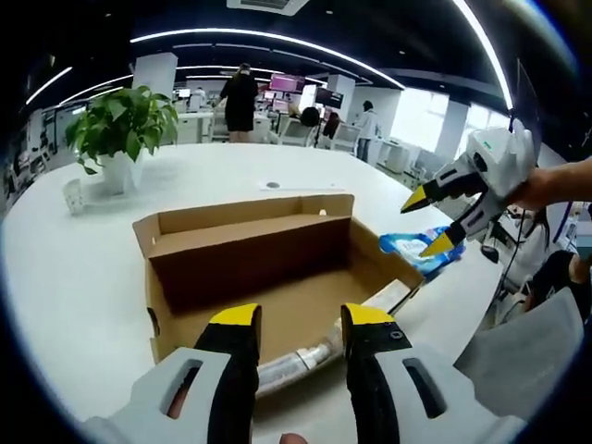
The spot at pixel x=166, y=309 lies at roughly 15.9cm from the camera.
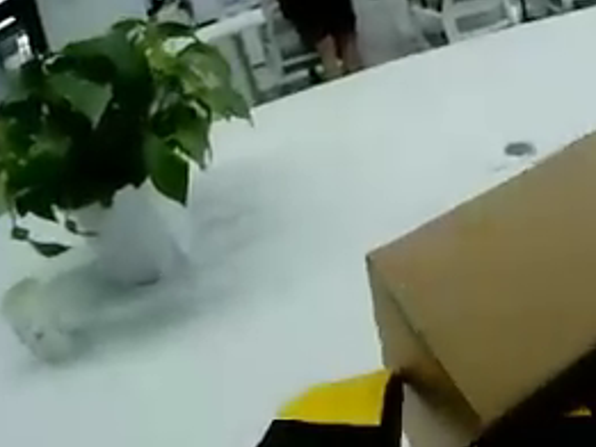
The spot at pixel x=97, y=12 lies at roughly 474.4cm from the camera.
